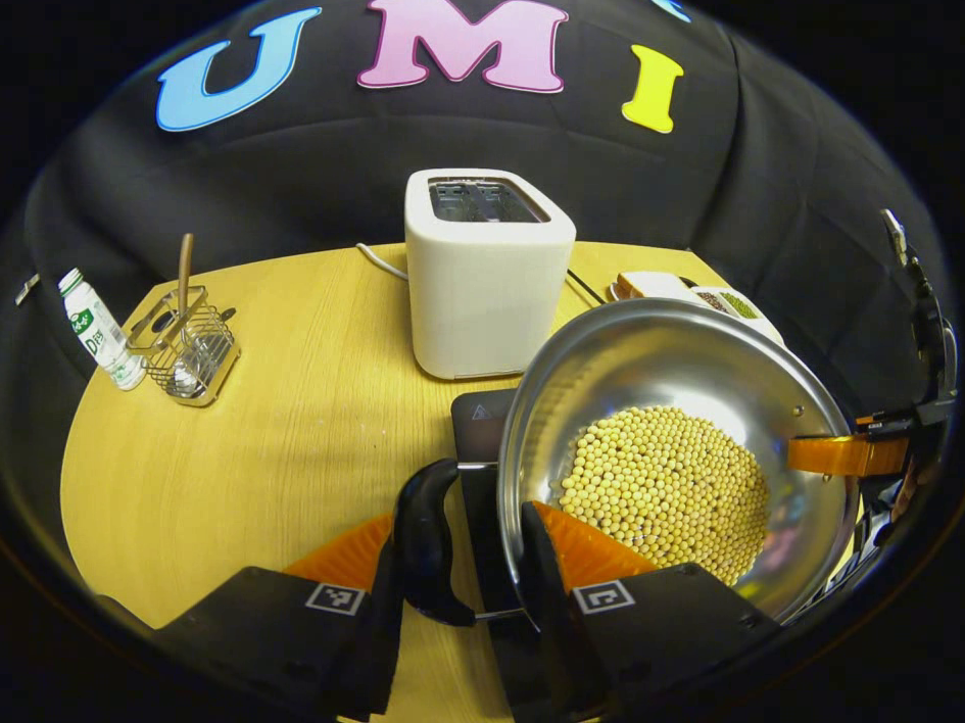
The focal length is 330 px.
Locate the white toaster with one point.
x=485, y=279

